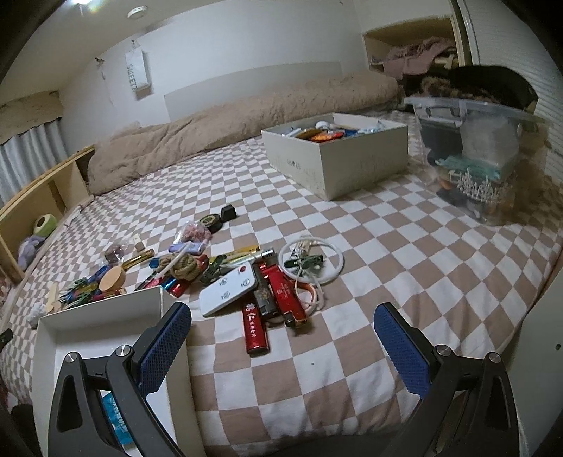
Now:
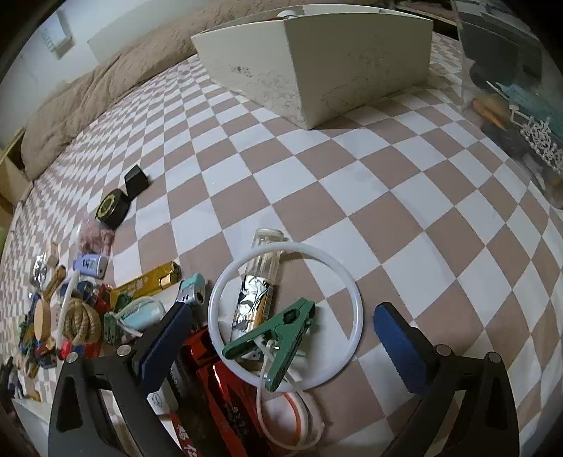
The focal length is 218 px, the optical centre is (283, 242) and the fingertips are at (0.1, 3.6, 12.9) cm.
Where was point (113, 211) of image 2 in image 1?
[214, 223]
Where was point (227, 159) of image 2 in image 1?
[285, 211]
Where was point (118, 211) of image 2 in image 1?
[216, 225]
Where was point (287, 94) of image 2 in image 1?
[318, 182]
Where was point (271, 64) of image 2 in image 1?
[311, 164]
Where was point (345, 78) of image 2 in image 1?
[349, 174]
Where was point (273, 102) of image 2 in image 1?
[311, 185]
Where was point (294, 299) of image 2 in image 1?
[315, 254]
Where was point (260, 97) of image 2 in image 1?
[303, 181]
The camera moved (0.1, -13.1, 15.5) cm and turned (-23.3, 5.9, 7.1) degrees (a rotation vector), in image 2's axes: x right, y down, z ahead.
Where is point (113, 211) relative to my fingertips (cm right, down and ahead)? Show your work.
Match in image 1: (214, 223)
Lens distortion: too large to triangulate
Estimated depth: about 17.6 cm
Right of the camera: about -17.9 cm
Down from the camera: about -3.2 cm
From the fingertips = (right, down, depth) - fingertips = (-17.9, -3.2, 17.6) - (0.1, 3.6, 12.9) = (-18.0, -6.8, 4.7) cm
If I closed now, would that point be between the fingertips? no
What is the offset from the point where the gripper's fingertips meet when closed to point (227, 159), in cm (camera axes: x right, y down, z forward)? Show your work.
Match in image 1: (285, 211)
Lens distortion: too large to triangulate
Estimated depth: about 19.3 cm
Right of the camera: about -5.4 cm
Down from the camera: about -8.0 cm
From the fingertips = (right, down, depth) - fingertips = (-5.4, -8.0, 19.3) - (0.1, 3.6, 12.9) = (-5.5, -11.6, 6.4) cm
If I closed now, would that point be between the fingertips? no
